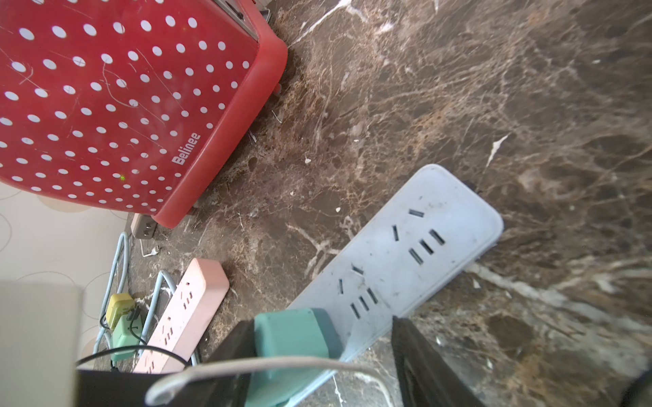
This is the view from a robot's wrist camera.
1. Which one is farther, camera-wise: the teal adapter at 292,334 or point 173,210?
Point 173,210
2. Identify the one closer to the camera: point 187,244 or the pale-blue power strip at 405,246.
The pale-blue power strip at 405,246
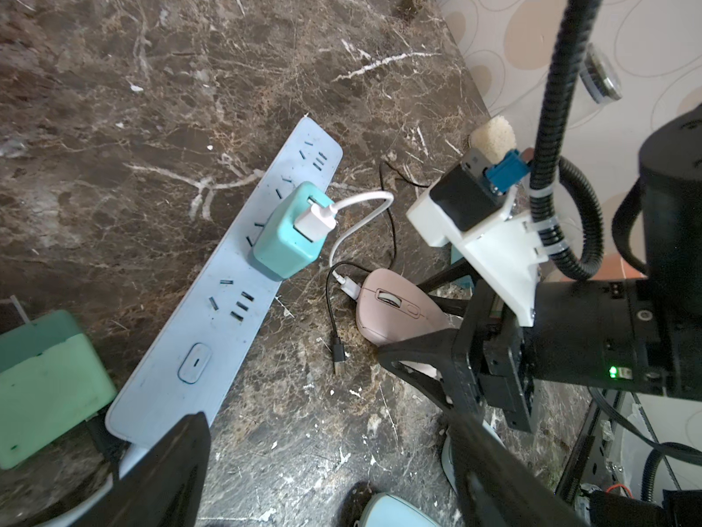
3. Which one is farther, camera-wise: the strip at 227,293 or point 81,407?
The strip at 227,293
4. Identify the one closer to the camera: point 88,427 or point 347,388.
Point 88,427
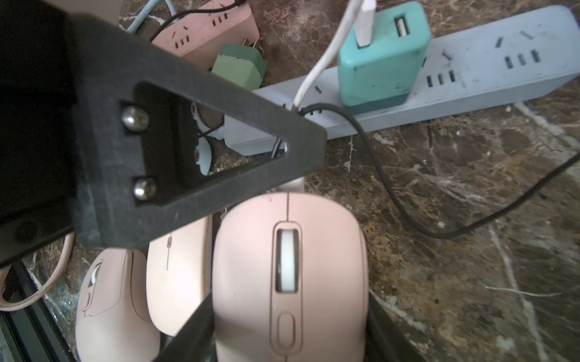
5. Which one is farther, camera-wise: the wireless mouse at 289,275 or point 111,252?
Point 111,252
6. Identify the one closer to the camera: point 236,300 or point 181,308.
Point 236,300
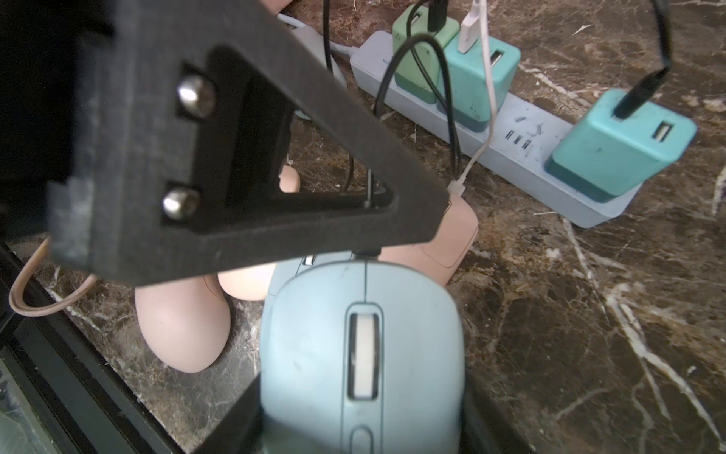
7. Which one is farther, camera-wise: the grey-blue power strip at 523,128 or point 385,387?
The grey-blue power strip at 523,128
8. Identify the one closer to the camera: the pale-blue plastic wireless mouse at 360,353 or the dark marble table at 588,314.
The pale-blue plastic wireless mouse
